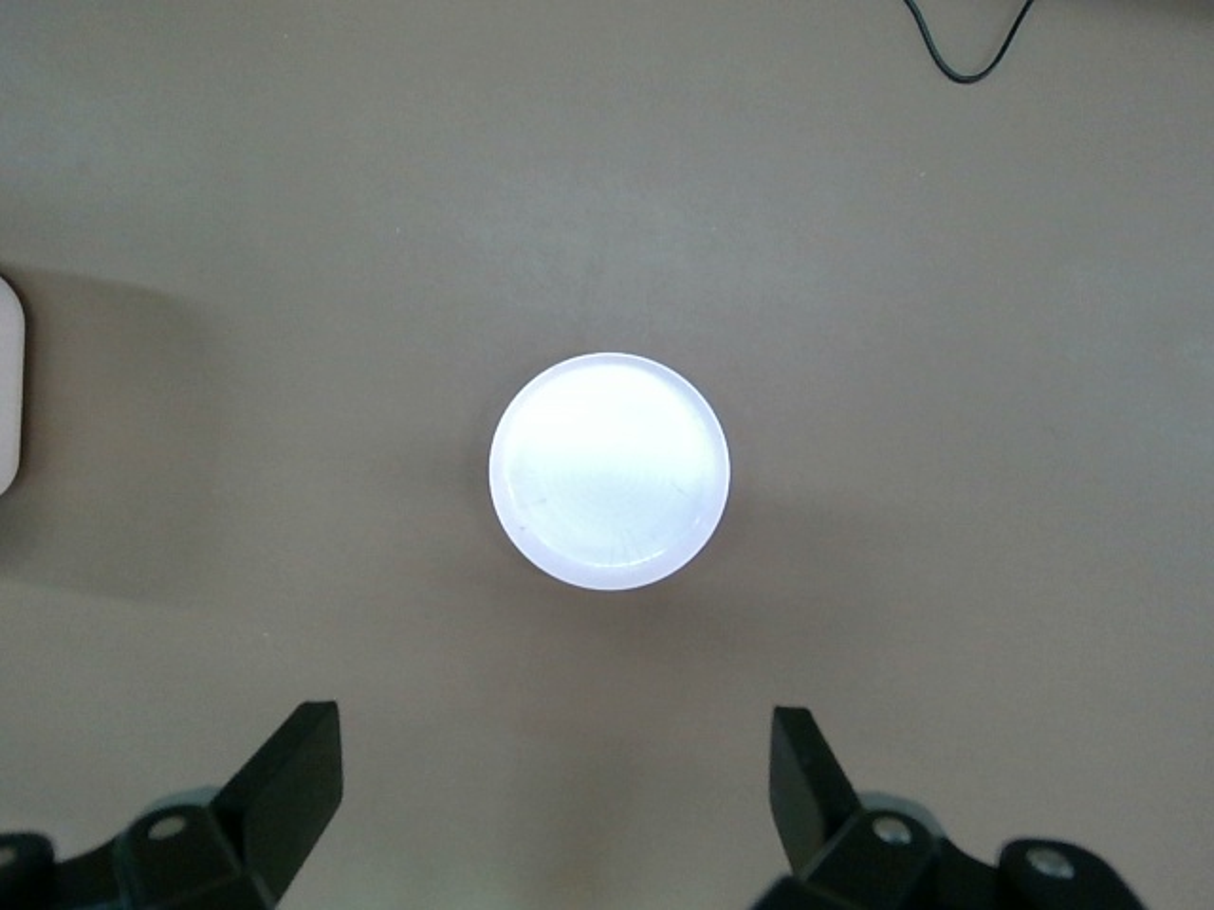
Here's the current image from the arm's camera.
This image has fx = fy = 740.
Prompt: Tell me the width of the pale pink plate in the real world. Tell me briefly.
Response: The pale pink plate measures 18.7 cm across.

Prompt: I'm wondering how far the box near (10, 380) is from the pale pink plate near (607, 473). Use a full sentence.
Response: The distance of the pale pink plate from the box is about 47.5 cm.

